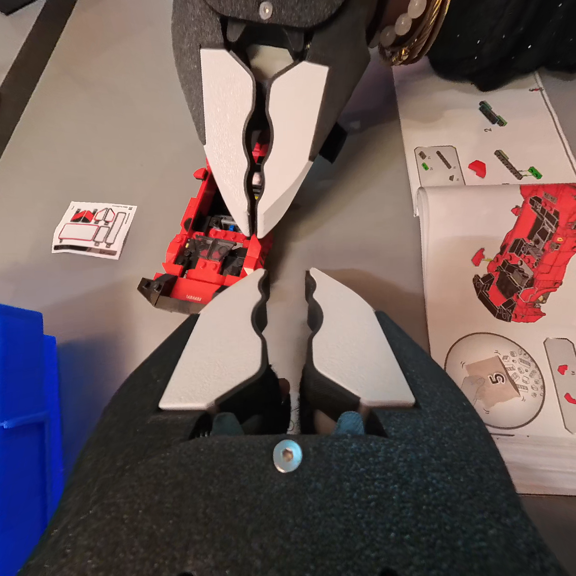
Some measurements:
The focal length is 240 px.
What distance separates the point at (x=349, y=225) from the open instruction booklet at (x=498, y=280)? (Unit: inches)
4.2 in
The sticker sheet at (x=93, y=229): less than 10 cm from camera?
Nope
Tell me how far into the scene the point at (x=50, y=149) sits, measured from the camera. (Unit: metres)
0.247 m
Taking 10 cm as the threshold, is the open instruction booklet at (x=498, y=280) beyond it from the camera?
Yep
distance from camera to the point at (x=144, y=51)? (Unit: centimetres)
27.8 cm
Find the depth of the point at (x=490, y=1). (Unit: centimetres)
16.7 cm
